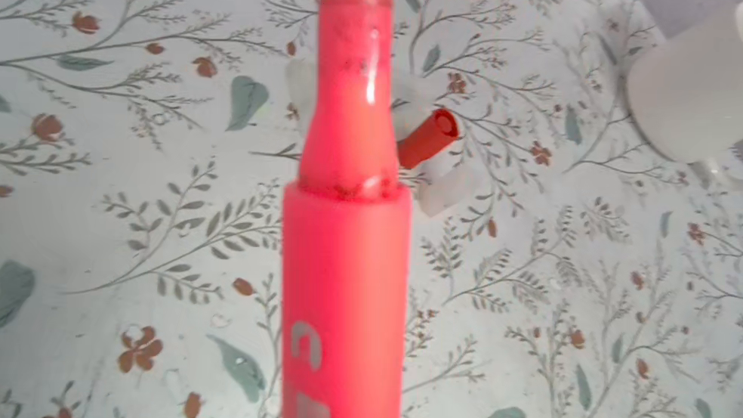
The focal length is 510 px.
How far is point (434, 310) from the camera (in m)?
0.27
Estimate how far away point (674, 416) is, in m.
0.32
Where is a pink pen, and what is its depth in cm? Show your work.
Position in the image: (347, 199)
Opposite edges: (283, 288), (406, 293)
Span in the image = √((406 - 283)² + (293 - 288)²) = 123 px
Actual span ≈ 1.4 cm
Distance = focal length · actual span / span in the image = 510 · 1.4 / 123 = 5.8 cm
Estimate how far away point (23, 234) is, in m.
0.19
